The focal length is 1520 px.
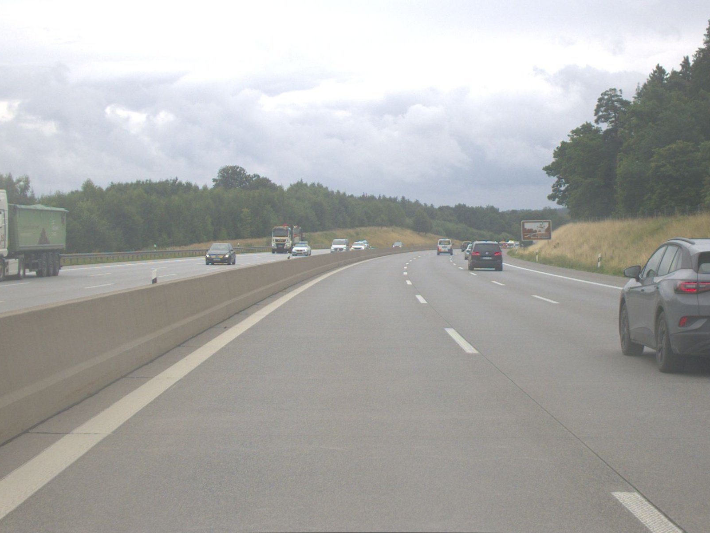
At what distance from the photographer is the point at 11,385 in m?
11.5

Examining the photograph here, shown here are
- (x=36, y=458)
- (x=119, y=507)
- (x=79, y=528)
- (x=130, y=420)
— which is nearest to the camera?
(x=79, y=528)

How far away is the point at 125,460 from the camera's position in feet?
34.5

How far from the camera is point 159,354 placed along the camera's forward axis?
1873 cm

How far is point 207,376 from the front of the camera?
16.8 metres

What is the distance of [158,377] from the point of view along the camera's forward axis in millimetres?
16797

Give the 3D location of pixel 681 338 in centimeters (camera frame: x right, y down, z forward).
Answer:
(378, 83, 1758)

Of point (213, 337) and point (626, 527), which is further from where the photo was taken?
point (213, 337)

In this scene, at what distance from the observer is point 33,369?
40.4 feet

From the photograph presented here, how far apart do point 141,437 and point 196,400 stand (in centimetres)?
277

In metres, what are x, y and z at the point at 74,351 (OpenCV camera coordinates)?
(-2.58, 0.77, 13.99)

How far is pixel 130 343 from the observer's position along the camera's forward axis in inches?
674

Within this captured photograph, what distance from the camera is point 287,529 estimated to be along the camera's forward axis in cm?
812

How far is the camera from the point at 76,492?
9267 millimetres

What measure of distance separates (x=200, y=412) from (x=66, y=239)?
60203 mm

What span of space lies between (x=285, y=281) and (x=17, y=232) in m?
23.5

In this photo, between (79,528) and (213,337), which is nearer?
(79,528)

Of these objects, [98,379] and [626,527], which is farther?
[98,379]

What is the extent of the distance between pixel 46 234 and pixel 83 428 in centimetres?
5745

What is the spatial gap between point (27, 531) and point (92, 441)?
3.65m

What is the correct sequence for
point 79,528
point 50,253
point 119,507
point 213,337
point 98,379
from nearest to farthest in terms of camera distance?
1. point 79,528
2. point 119,507
3. point 98,379
4. point 213,337
5. point 50,253

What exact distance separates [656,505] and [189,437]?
164 inches

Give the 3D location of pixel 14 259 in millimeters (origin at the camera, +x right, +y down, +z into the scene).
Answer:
(-14203, -304, 63456)
